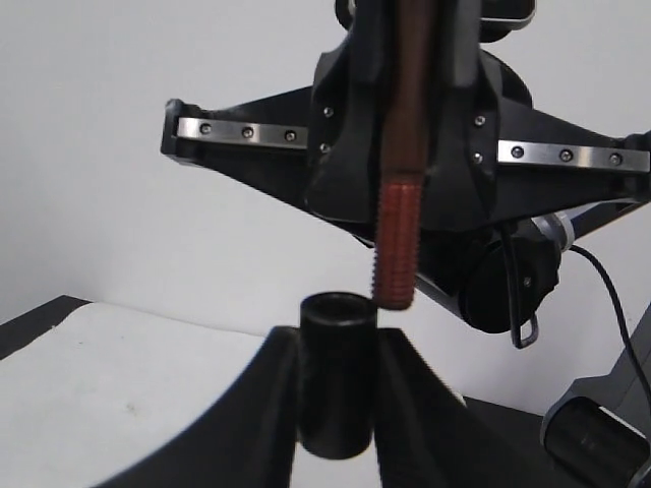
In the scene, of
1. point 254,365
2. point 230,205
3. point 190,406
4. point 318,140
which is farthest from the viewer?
point 230,205

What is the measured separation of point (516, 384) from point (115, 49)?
0.72 metres

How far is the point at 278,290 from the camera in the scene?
0.75 metres

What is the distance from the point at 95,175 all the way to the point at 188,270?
191mm

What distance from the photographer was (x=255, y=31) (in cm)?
62.7

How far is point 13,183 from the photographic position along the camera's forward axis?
29.61 inches

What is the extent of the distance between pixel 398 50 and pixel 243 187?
2.028 ft

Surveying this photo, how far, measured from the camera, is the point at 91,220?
2.474 feet

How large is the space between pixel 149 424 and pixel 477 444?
563mm

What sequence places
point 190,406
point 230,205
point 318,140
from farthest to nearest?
1. point 230,205
2. point 190,406
3. point 318,140

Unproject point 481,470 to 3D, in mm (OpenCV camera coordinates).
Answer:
(20, 32, 64)

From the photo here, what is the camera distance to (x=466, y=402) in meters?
0.73

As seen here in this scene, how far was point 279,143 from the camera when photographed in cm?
16.6

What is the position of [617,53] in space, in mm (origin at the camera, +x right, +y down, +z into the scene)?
(332, -193, 577)

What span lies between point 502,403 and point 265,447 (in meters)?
0.77

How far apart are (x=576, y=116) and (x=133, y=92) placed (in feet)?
1.85

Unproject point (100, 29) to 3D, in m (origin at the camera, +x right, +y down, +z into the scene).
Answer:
(-0.293, -0.249, 0.657)

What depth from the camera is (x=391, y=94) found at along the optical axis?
100mm

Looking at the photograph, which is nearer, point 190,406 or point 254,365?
point 254,365

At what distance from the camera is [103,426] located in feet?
1.77

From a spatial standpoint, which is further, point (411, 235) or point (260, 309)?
point (260, 309)

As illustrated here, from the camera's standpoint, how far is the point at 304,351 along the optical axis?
0.343ft
